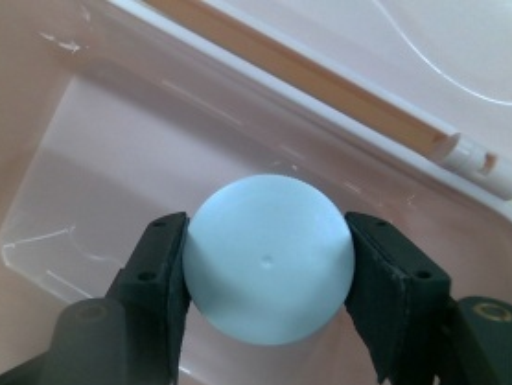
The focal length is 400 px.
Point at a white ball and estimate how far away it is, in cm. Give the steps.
Pixel: (269, 255)
Edge pixels: (267, 175), (267, 343)
Apparent size = 343 - 175 = 168 px
Real size ≈ 3.8 cm
Depth = focal length × real size / apparent size = 400 × 3.8 / 168 = 9.0 cm
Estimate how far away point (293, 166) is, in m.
0.227
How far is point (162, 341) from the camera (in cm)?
7.5
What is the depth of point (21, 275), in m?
0.247
